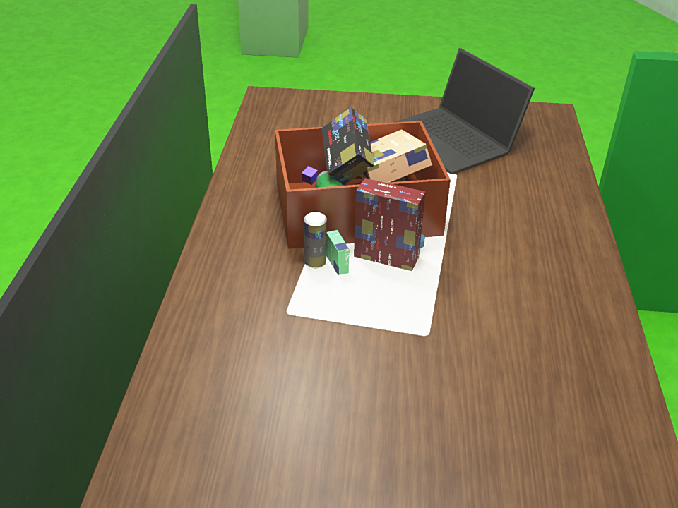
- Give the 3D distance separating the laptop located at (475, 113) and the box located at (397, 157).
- About 0.58 m
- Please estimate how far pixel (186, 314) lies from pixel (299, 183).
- About 0.59 m
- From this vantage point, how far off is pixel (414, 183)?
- About 1.92 m
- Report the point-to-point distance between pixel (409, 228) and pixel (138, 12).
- About 4.23 m
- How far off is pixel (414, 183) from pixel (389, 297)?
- About 0.29 m
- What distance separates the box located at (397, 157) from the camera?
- About 1.97 m
